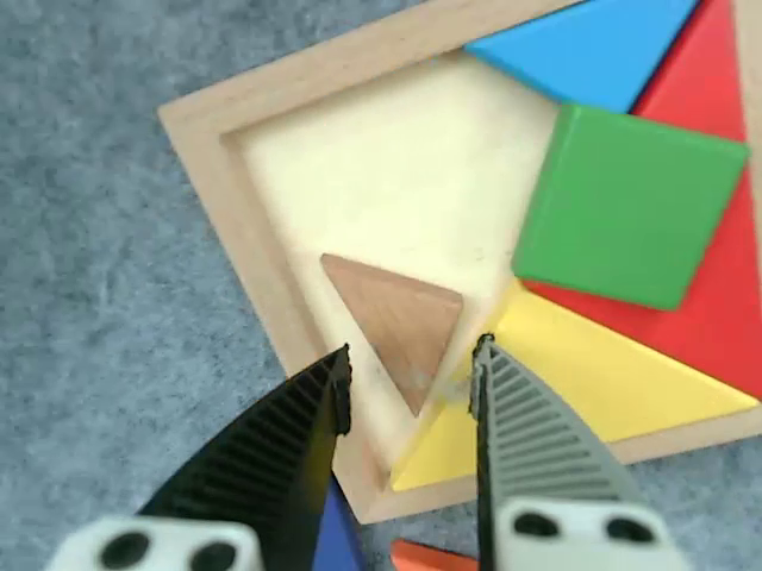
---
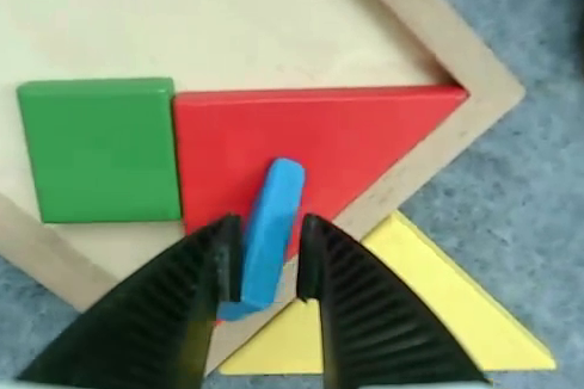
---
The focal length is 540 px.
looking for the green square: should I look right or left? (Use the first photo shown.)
Right.

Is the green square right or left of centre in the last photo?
Left.

